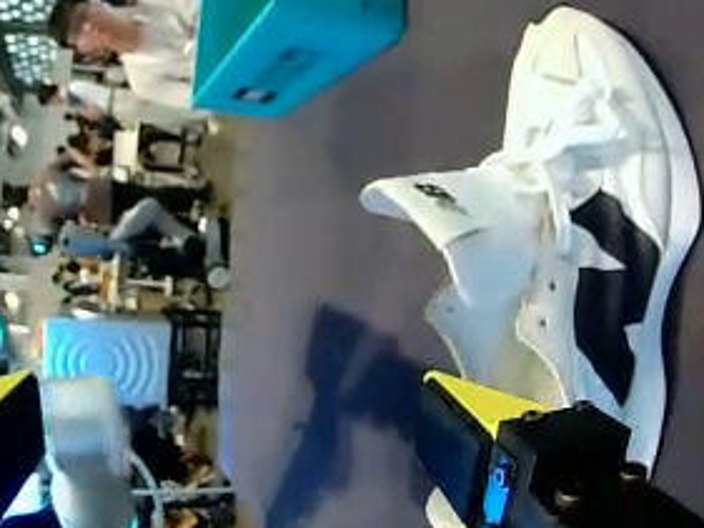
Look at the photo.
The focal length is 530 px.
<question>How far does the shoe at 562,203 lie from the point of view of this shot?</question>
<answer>22.2 cm or so.</answer>
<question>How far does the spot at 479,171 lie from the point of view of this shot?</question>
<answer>23.7 cm or so.</answer>
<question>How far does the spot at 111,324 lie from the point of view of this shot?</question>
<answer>303.3 cm or so.</answer>
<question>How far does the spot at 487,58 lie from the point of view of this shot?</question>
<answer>38.4 cm or so.</answer>
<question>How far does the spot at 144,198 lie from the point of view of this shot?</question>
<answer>341.6 cm or so.</answer>
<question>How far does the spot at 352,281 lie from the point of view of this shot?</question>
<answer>57.2 cm or so.</answer>
